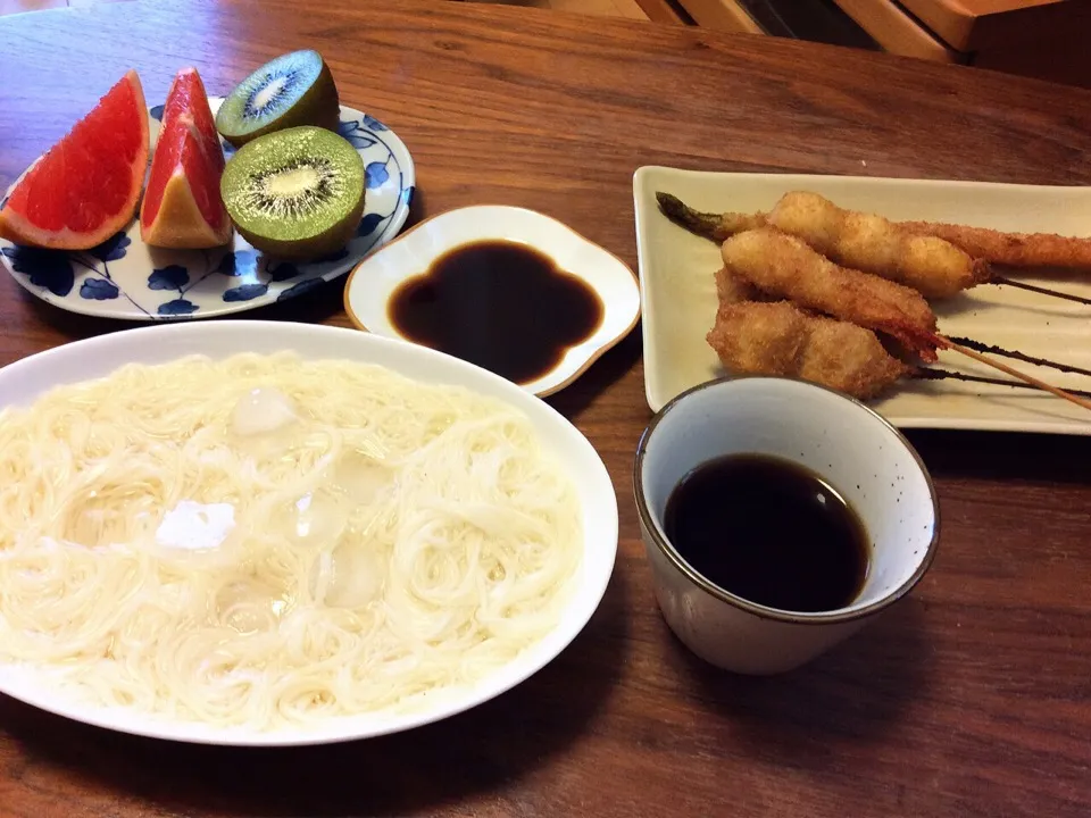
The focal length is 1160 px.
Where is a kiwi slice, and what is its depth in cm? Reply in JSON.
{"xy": [296, 192], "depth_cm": 43.0}
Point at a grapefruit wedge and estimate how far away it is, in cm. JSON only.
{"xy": [185, 173], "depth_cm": 42.5}
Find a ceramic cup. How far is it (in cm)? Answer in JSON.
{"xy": [813, 448], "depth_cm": 32.6}
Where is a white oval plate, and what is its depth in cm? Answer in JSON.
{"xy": [515, 230], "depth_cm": 44.9}
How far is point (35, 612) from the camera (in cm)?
30.7
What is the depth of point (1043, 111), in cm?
50.6
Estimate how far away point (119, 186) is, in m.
0.450
